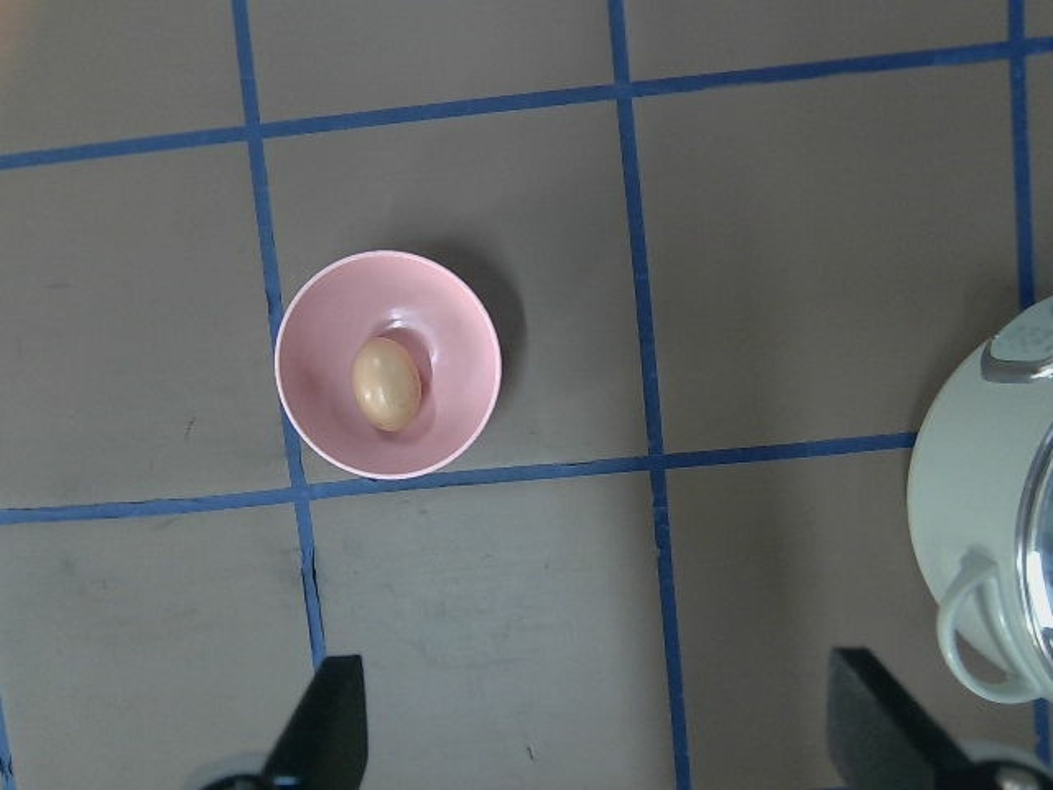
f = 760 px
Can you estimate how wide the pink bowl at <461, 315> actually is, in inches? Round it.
Approximately 5 inches.
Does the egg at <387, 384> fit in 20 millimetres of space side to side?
No.
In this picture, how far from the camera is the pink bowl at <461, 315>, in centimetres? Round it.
Approximately 47 centimetres.
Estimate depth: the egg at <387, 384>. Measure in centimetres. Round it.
Approximately 47 centimetres.
